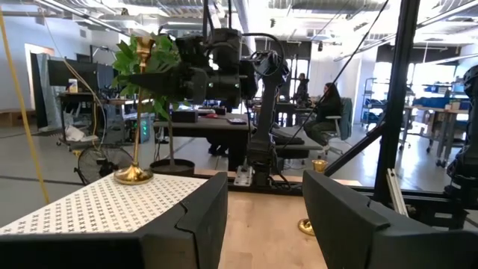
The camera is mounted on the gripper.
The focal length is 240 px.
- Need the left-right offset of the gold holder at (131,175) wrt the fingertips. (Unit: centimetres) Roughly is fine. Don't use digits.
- Left: twenty centimetres.
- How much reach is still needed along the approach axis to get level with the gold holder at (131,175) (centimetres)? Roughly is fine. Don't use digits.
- Twenty-seven centimetres.
